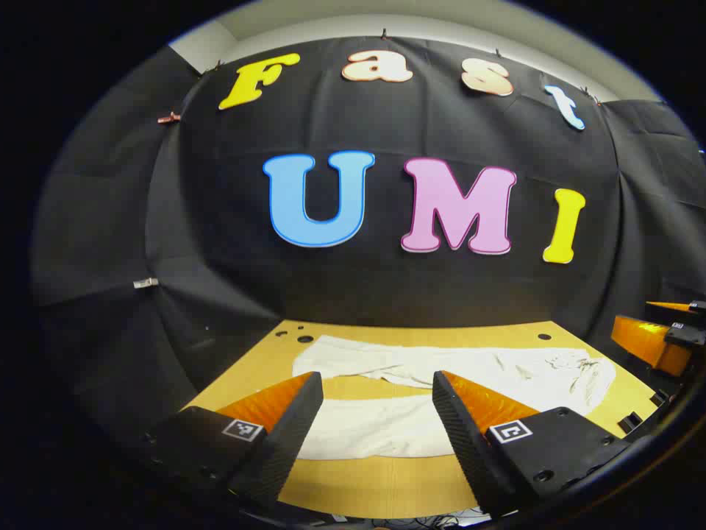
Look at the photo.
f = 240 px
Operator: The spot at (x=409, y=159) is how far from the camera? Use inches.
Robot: 21.8 in
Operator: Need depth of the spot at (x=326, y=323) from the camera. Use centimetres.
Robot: 79.8 cm
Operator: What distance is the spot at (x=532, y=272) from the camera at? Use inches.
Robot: 23.1 in
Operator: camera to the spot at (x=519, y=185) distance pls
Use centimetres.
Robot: 52.0 cm
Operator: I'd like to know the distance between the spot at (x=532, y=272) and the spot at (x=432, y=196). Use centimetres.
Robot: 42.7 cm
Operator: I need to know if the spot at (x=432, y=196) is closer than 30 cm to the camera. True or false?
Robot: false
